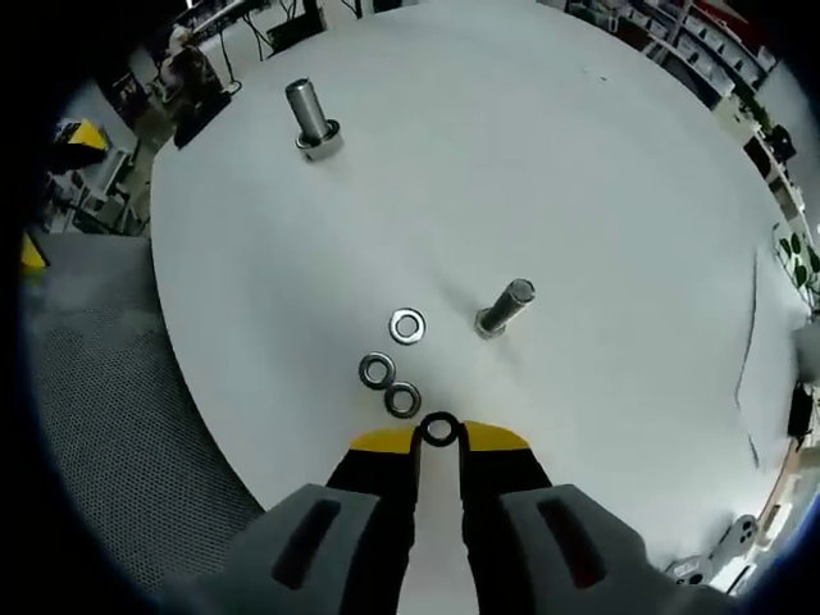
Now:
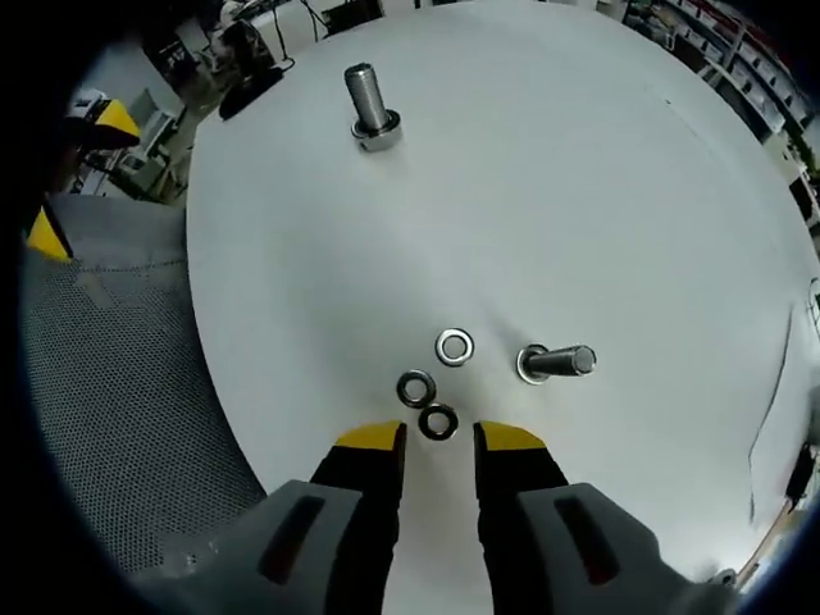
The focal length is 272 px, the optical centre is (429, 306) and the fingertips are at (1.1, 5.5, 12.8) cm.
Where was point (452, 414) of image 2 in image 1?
[415, 391]
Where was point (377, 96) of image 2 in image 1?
[316, 108]
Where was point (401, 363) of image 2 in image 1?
[359, 348]
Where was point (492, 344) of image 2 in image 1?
[444, 311]
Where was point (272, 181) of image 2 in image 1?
[228, 199]
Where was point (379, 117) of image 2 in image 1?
[320, 127]
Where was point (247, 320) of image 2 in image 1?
[217, 330]
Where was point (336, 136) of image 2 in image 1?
[282, 150]
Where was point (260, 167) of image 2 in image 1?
[216, 188]
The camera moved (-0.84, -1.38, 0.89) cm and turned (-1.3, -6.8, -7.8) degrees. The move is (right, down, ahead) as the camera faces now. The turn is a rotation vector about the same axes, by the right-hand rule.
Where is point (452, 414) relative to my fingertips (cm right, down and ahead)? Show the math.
In image 1: (415, 391)
Lens distortion: too large to triangulate
Depth by eye ≈ 12.6 cm
Right of the camera ≈ 1.1 cm
Down from the camera ≈ 5.4 cm
Offset = (right, down, depth) − fingertips = (1.1, 5.4, 12.6) − (1.1, 5.5, 12.8) = (0.0, -0.1, -0.2) cm
Between the fingers? yes
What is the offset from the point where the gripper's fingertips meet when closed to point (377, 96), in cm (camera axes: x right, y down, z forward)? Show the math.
In image 1: (316, 108)
Lens distortion: too large to triangulate
Depth by eye ≈ 13.4 cm
Right of the camera ≈ -3.4 cm
Down from the camera ≈ -13.5 cm
Offset = (right, down, depth) − fingertips = (-3.4, -13.5, 13.4) − (1.1, 5.5, 12.8) = (-4.5, -19.0, 0.6) cm
Between the fingers? no
